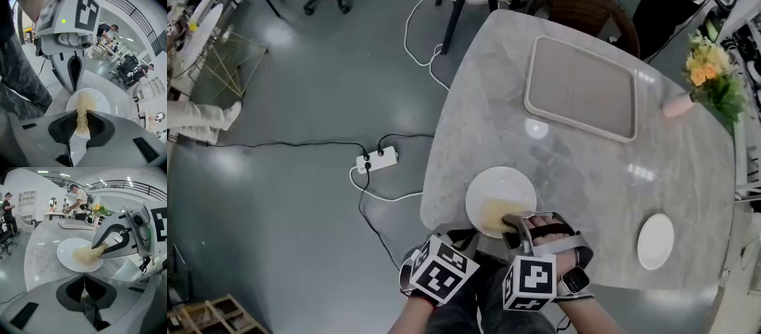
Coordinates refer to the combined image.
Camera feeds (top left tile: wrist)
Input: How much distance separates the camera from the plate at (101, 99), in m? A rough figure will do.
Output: The plate at (101, 99) sits about 0.17 m away.
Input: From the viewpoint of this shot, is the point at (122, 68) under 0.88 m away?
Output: No.
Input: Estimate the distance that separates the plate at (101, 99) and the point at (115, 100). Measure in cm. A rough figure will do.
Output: 9 cm
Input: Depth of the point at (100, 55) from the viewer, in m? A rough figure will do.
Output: It's about 2.41 m away.
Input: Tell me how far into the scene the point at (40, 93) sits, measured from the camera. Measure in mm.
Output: The point at (40, 93) sits about 267 mm away.
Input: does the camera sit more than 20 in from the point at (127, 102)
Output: No.
